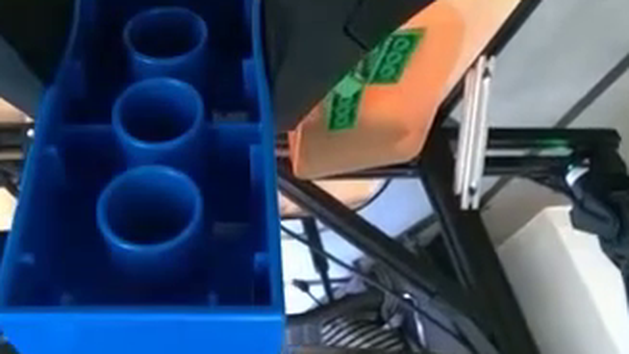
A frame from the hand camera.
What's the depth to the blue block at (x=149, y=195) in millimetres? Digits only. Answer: 77
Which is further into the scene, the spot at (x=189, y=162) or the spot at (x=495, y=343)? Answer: spot at (x=495, y=343)
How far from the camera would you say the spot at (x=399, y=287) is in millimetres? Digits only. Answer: 615
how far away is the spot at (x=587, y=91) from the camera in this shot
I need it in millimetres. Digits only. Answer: 2342
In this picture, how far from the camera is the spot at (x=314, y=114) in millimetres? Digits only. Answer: 606
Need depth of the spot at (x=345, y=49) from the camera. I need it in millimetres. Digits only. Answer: 76
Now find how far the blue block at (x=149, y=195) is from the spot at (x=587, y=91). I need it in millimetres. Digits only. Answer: 2483
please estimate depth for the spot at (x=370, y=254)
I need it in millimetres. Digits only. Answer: 602
